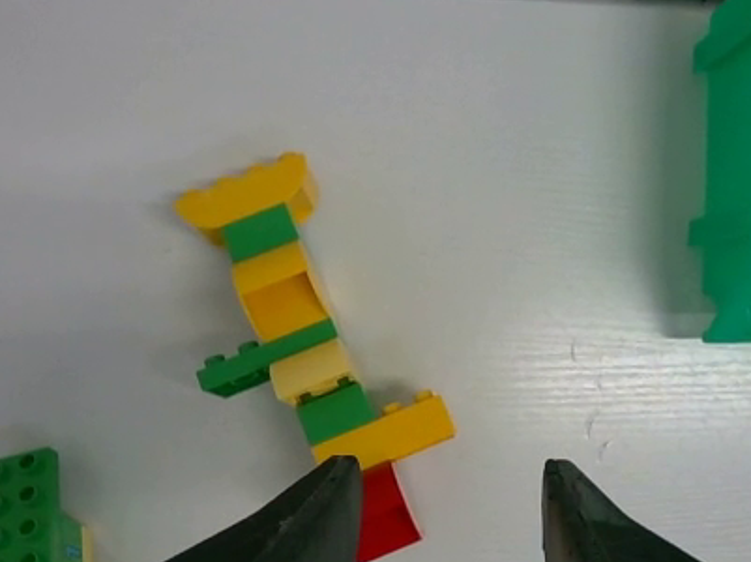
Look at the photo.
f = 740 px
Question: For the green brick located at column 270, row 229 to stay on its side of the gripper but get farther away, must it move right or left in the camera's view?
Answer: left

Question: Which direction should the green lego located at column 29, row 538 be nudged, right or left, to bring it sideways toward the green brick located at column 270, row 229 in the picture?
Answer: right

